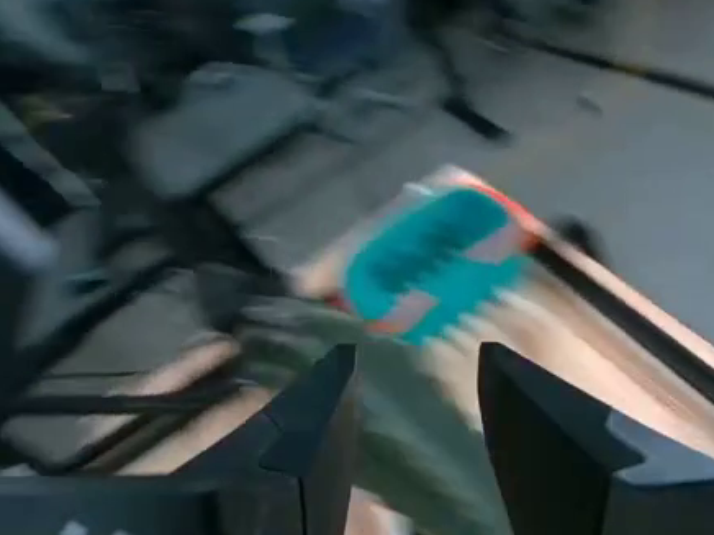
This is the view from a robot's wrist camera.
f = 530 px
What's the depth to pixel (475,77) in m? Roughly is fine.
About 3.0 m.
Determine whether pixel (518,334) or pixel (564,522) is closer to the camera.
Pixel (564,522).
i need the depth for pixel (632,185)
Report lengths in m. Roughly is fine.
About 1.9 m.
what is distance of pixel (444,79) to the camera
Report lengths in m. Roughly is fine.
About 2.8 m.
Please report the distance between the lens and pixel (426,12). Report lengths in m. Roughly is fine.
About 2.7 m.
